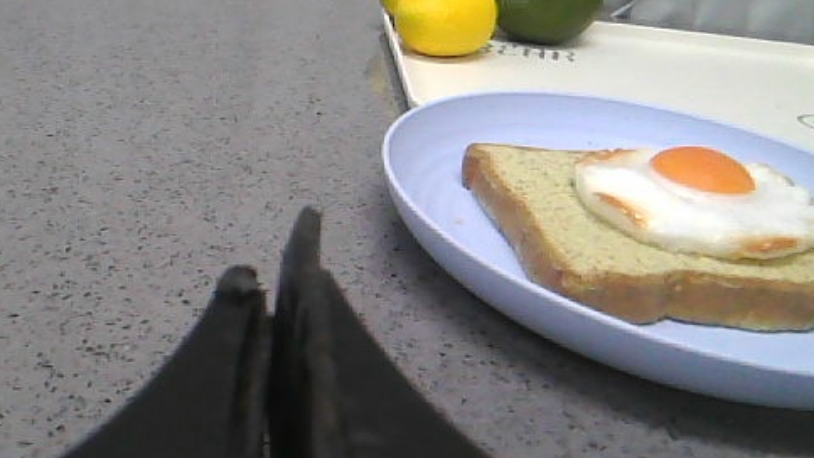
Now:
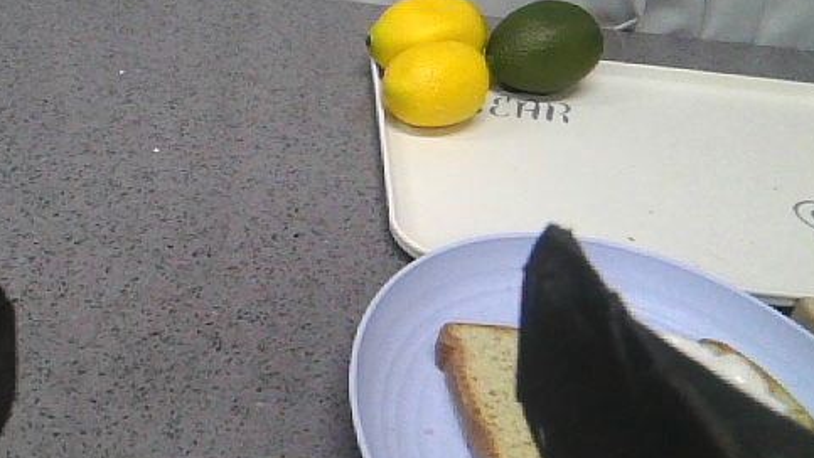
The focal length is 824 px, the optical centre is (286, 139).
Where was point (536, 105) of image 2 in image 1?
[542, 51]
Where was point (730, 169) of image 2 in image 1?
[734, 94]
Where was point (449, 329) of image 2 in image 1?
[475, 146]
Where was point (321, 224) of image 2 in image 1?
[342, 109]
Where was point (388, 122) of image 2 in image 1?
[402, 51]
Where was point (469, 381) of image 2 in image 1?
[497, 173]
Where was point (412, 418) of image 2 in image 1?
[442, 216]
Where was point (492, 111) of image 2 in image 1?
[500, 52]
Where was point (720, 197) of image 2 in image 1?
[726, 109]
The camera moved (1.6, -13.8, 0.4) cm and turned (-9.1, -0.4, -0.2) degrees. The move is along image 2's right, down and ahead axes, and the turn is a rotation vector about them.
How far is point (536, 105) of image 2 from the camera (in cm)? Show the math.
Same point in image 1: (542, 51)
Lens distortion: small
Without the rotation = (542, 51) rotated by (9.1, 0.4, 0.2) degrees = (557, -84)
Parallax in y = -84 - 105 = -189 px
Pixels from centre = -84 - 139 = -223 px
Depth = (focal length * move down - pixels from centre * move ahead) / parallax = (824 * (-13.8) - (-223) * 0.4) / (-189) = (-11371.2 - (-89.2)) / (-189) = -11282 / (-189) = 59.7 cm
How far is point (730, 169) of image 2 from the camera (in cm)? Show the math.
Same point in image 1: (734, 94)
Lens distortion: small
Without the rotation = (734, 94) rotated by (9.1, 0.4, 0.2) degrees = (752, -38)
Parallax in y = -38 - 169 = -207 px
Pixels from centre = -38 - 139 = -177 px
Depth = (focal length * move down - pixels from centre * move ahead) / parallax = (824 * (-13.8) - (-177) * 0.4) / (-207) = (-11371.2 - (-70.8)) / (-207) = -11300.4 / (-207) = 54.6 cm
